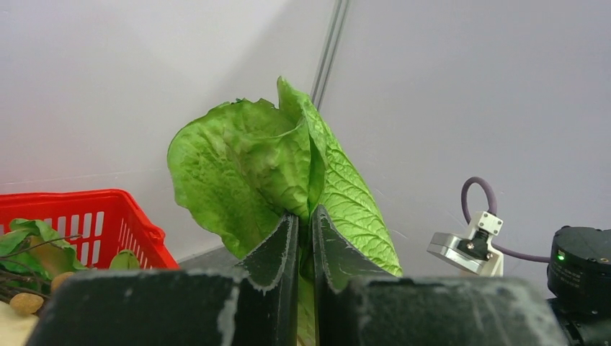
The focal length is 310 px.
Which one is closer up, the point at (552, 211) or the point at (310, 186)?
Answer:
the point at (310, 186)
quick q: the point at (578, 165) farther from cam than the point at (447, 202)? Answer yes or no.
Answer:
no
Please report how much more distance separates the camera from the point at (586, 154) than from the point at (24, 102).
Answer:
149mm
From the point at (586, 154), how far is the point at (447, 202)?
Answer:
268mm
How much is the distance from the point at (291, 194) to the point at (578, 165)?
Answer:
693mm
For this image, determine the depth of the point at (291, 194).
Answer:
120mm
